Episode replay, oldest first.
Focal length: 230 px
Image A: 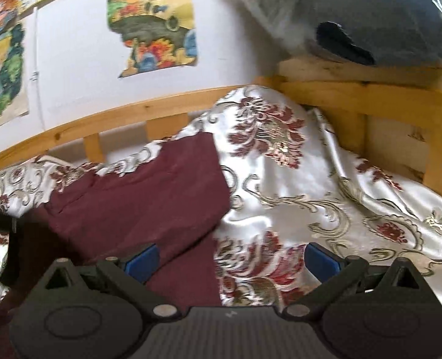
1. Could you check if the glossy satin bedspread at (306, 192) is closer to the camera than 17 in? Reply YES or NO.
YES
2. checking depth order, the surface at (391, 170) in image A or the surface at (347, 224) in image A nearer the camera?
surface at (347, 224) in image A
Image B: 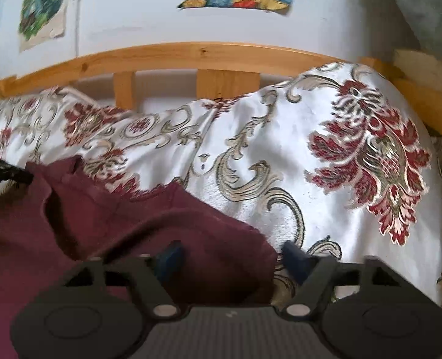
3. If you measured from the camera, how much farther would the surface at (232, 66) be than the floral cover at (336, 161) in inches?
7.7
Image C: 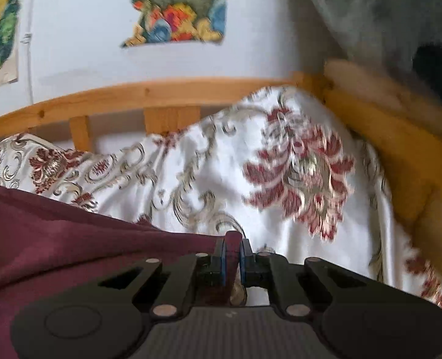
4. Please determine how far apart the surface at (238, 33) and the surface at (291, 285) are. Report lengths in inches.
21.5
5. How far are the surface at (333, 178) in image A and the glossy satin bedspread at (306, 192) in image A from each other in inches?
2.1
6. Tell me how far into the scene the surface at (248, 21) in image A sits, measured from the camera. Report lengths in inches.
23.8
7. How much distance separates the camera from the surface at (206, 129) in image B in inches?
12.5
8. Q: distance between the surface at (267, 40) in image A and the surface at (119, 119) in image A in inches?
20.6
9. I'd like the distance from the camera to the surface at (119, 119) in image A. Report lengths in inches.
22.7
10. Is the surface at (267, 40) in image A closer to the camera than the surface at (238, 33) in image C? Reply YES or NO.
NO
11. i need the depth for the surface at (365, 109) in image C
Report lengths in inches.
12.3
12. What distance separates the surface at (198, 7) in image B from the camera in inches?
15.6
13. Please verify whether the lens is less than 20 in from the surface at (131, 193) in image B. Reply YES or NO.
YES
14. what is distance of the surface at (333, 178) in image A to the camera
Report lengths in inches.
13.0
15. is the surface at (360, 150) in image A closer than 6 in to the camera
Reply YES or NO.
NO
